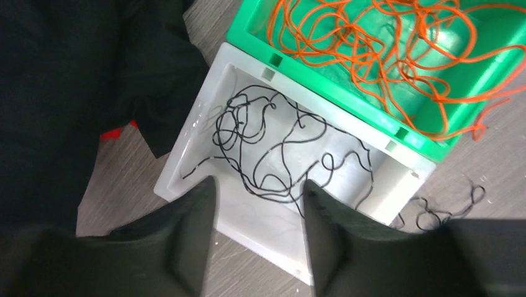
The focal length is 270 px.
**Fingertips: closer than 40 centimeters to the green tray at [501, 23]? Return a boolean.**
true

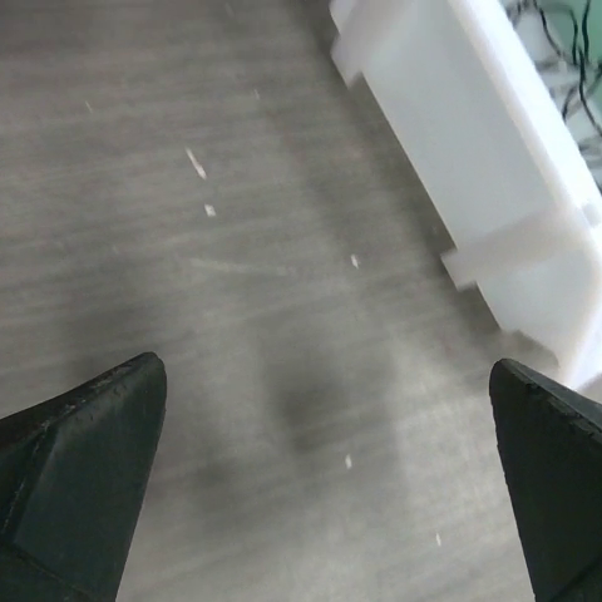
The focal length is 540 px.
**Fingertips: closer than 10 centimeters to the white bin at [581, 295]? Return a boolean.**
true

